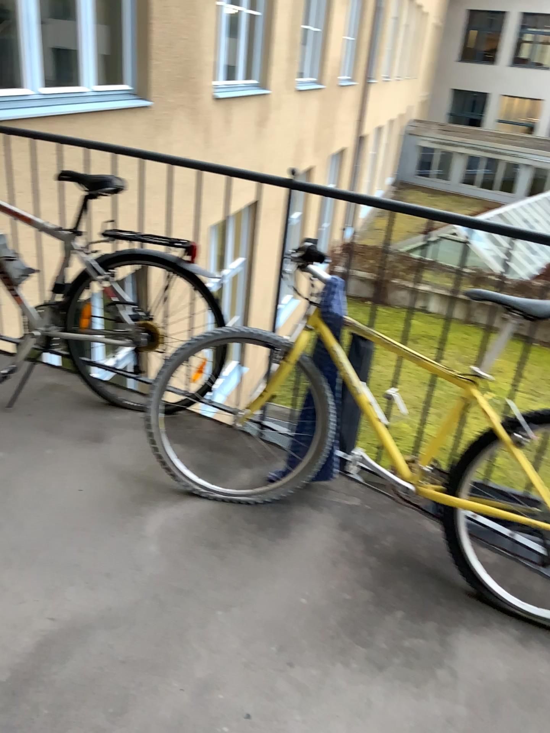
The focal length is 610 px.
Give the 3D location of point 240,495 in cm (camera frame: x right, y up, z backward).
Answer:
(-11, -47, -209)

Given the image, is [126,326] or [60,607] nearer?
[60,607]

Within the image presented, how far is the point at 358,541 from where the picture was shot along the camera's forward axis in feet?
6.49

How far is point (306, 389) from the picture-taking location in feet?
6.78

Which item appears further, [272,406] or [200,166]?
[200,166]

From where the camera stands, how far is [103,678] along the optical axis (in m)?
1.48

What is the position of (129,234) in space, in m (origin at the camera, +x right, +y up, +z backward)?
(-0.57, 0.49, -2.40)

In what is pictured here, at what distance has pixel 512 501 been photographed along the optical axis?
1.74 meters

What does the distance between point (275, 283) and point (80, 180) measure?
2.68 feet

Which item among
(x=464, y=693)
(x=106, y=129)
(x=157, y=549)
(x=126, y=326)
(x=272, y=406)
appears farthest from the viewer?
(x=106, y=129)

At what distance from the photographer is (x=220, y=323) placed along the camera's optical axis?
2174mm

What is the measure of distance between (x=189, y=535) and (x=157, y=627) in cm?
35

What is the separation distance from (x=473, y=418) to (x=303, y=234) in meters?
0.83

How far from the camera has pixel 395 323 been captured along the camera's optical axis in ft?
6.15

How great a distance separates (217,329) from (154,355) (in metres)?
0.51

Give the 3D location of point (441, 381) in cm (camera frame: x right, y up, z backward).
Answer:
(50, -7, -183)

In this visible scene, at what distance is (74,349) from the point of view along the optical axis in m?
2.75

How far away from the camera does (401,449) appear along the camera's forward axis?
6.25 ft

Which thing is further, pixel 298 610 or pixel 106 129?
pixel 106 129

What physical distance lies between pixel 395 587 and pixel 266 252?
1223mm

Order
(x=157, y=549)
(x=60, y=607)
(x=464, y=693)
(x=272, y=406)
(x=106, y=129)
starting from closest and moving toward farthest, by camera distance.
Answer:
(x=464, y=693) → (x=60, y=607) → (x=157, y=549) → (x=272, y=406) → (x=106, y=129)

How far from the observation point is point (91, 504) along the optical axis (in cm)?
202

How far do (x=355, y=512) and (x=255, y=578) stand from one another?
0.47m
